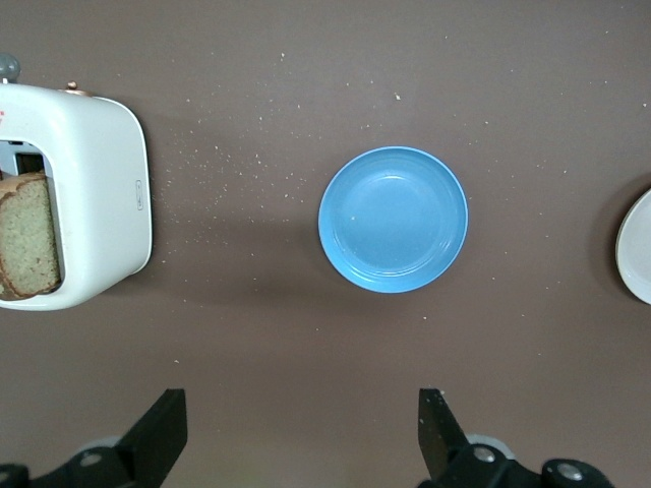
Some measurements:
Q1. If this image were split down the middle into two tiles, which tile would lack the toaster, right or left?
A1. right

Q2. Seen through the back of a slide of this image, which side holds the toaster, right or left?
A2. right

